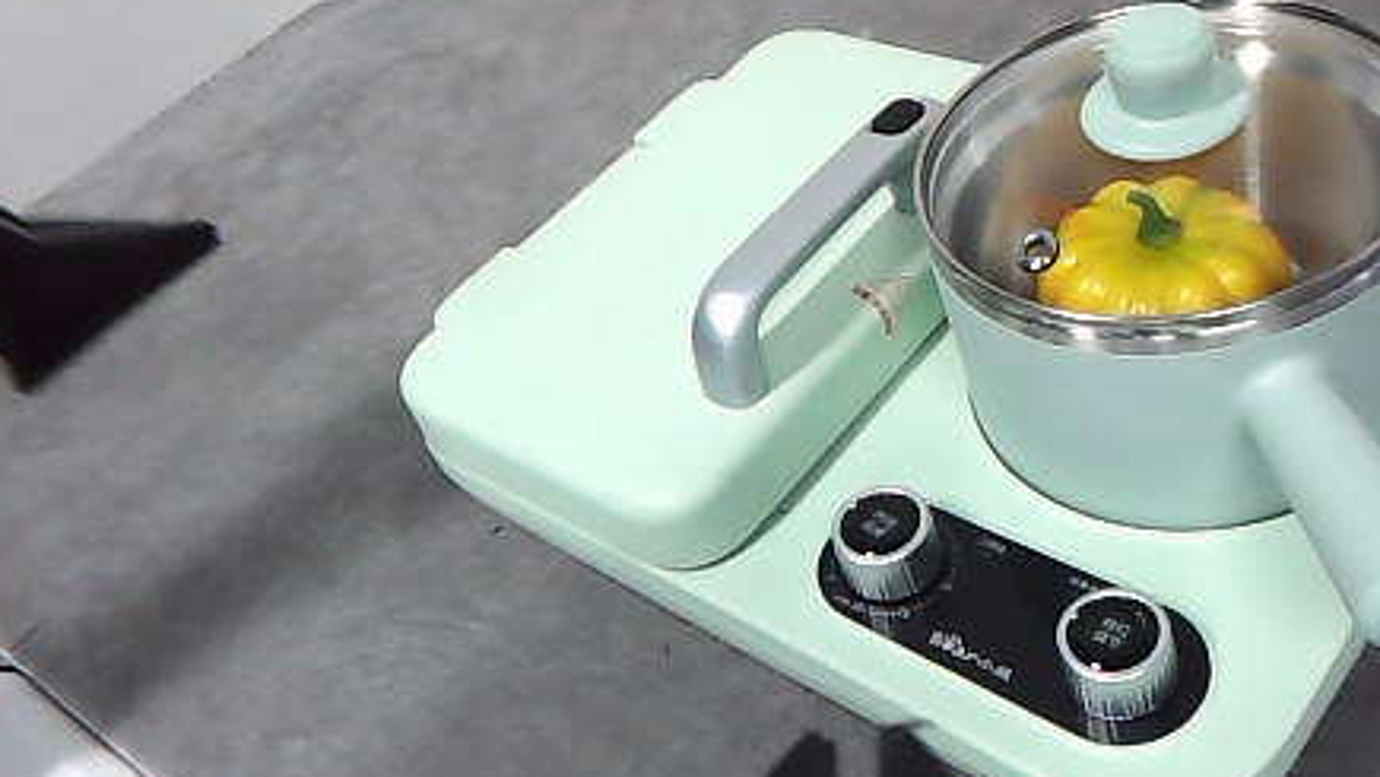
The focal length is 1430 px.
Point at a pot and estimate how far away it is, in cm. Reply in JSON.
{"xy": [1245, 410], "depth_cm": 40.5}
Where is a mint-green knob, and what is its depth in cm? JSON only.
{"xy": [1165, 99], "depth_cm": 41.3}
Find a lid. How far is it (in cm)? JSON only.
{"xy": [1273, 99], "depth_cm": 45.7}
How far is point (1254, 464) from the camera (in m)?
0.421
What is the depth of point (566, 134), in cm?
79.8
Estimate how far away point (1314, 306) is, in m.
0.388
